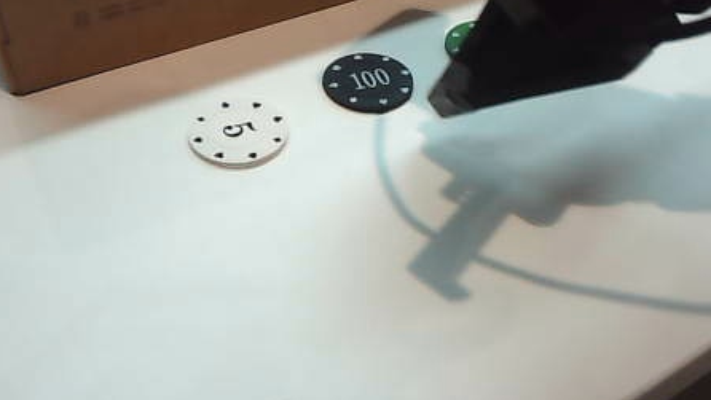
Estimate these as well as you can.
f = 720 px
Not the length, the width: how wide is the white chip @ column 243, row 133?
Roughly 3.8 cm.
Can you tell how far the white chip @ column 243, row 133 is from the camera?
Approximately 27.7 cm.
